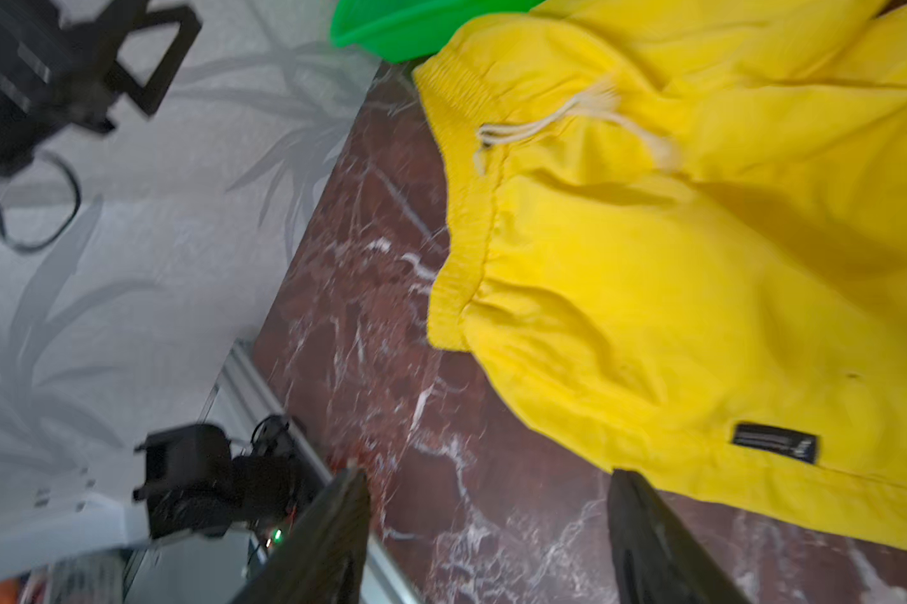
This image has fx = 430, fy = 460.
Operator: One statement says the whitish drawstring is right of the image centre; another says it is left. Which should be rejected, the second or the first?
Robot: the second
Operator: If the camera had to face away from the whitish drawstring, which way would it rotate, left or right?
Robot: left
